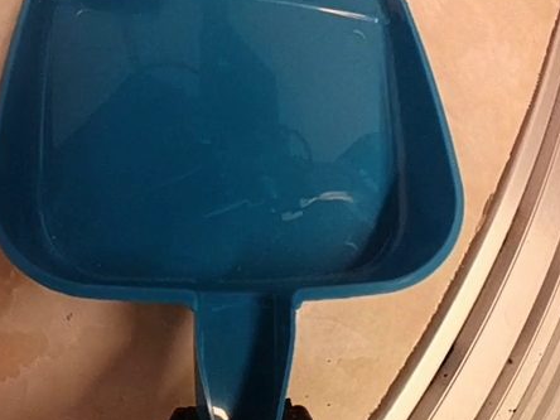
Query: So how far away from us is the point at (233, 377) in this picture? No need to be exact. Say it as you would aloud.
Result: Eight centimetres
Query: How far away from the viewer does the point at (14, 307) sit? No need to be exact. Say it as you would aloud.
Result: Eleven centimetres
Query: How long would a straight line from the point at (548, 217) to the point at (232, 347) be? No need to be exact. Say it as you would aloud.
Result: Fifteen centimetres
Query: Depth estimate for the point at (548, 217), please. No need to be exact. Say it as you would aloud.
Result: Seventeen centimetres
